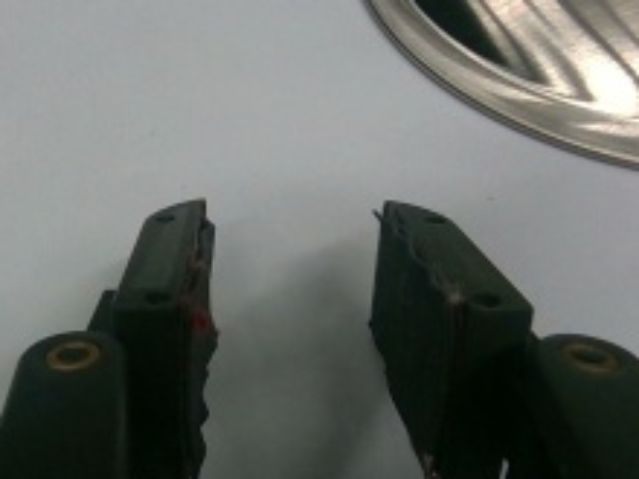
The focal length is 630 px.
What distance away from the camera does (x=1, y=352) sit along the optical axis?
0.10m

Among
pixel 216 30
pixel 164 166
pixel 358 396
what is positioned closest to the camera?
pixel 358 396

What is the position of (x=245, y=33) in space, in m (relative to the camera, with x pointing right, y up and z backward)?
(-0.018, 0.049, -0.147)

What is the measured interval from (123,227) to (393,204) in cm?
5.6

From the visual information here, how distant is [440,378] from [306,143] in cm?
7.4

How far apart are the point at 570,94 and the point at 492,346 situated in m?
0.09

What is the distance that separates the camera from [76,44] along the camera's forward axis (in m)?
0.14

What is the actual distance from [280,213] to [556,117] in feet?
0.19

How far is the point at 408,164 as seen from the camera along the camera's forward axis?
128 millimetres

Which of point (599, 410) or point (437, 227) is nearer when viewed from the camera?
point (599, 410)

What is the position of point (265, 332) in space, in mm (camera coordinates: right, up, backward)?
(-10, -16, -108)

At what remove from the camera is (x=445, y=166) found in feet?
0.42

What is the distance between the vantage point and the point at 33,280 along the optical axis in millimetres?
112

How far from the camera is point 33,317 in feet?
0.35

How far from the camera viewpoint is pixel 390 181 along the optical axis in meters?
0.12

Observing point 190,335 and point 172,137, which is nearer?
point 190,335

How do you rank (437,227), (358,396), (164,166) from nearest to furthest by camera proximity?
1. (437,227)
2. (358,396)
3. (164,166)

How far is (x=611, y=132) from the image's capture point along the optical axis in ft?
0.43

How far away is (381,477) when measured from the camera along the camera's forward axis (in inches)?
3.80

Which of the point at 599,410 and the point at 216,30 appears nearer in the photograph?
the point at 599,410

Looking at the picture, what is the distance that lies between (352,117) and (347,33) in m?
0.03

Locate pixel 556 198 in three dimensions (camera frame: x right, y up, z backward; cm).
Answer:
(4.3, 0.8, -12.4)

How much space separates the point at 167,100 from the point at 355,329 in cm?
6.6
